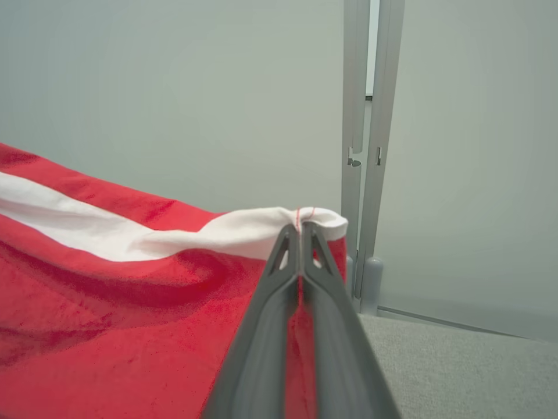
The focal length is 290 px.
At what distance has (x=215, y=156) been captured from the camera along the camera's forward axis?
0.619m

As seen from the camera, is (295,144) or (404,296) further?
(404,296)

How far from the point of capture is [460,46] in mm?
395

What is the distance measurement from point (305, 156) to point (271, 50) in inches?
7.66

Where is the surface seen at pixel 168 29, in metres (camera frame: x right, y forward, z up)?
(-0.190, 0.494, 0.310)

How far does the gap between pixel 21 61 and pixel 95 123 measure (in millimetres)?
192

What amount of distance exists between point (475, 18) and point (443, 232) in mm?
378

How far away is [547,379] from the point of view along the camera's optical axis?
281 millimetres

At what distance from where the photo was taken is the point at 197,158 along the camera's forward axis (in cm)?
63.7

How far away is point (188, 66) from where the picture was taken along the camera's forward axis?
52.2 centimetres

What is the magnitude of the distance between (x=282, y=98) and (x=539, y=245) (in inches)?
22.48

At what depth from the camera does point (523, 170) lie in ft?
1.520

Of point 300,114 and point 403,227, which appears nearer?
point 300,114

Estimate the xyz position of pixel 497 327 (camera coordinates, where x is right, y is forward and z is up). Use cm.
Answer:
(45.7, 57.3, -24.7)

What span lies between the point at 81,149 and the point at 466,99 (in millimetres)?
830

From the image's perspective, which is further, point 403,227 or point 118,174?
point 118,174

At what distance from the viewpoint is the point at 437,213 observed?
55.6cm

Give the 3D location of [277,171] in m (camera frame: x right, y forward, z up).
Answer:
(-0.002, 0.599, 0.079)

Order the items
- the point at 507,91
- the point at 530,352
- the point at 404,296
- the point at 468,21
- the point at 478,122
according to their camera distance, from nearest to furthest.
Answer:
the point at 530,352 < the point at 468,21 < the point at 507,91 < the point at 478,122 < the point at 404,296

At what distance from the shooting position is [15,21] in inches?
21.90

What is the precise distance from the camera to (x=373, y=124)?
0.495 m

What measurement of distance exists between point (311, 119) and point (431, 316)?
521 millimetres

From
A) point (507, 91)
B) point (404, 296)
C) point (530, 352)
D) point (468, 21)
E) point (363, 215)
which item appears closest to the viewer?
point (530, 352)
